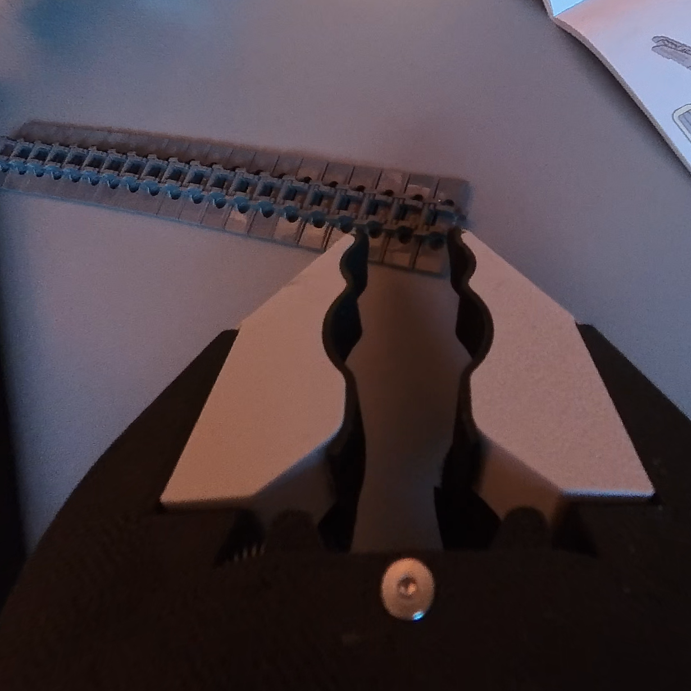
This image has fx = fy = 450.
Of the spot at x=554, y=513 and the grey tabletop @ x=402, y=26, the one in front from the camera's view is the spot at x=554, y=513.
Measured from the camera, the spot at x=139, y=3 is 24.9 cm away.
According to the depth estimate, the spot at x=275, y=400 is 8.3 cm from the camera.
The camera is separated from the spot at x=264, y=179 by 18.6 cm.
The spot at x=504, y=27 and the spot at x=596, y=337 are 15.7 cm apart.
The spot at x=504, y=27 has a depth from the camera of 16.5 cm.
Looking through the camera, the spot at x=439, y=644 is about 5.1 cm away.
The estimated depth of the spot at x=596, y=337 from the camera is 8.5 cm.
